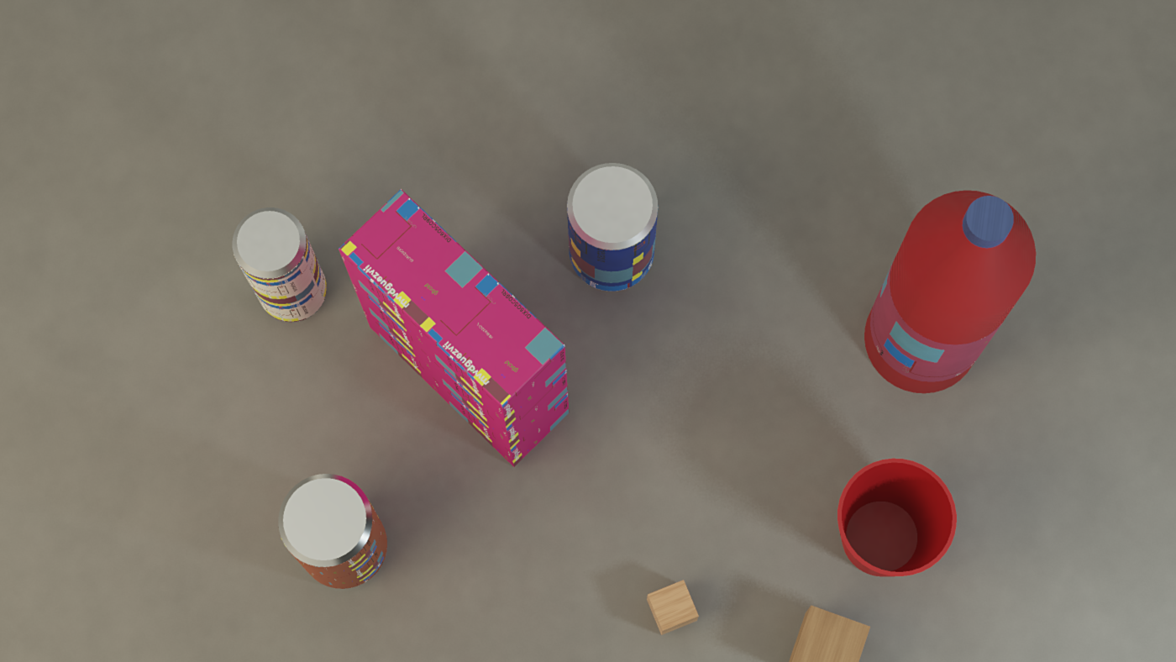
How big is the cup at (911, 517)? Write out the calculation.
Physical size ≈ 9.1 cm
Opposite edges: (837, 517), (956, 517)
Size in the image = 956 - 837 = 119 px
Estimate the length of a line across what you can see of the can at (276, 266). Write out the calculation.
Physical size ≈ 5.1 cm
Opposite edges: (247, 281), (311, 249)
Size in the image = √((311 - 247)² + (281 - 249)²) = 72 px
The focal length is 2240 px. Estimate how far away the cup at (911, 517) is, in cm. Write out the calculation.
Depth = focal length · physical size / size in the image = 2240 · 9.1 / 119 = 171.3 cm
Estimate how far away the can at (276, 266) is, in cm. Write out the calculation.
Depth = focal length · physical size / size in the image = 2240 · 5.1 / 72 = 158.7 cm
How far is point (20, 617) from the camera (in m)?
1.670
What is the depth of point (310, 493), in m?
1.568
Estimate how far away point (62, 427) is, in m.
1.706
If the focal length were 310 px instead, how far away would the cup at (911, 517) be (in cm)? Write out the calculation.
Depth = focal length · physical size / size in the image = 310 · 9.1 / 119 = 23.7 cm
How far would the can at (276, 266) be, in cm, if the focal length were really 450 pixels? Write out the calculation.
Depth = focal length · physical size / size in the image = 450 · 5.1 / 72 = 31.9 cm
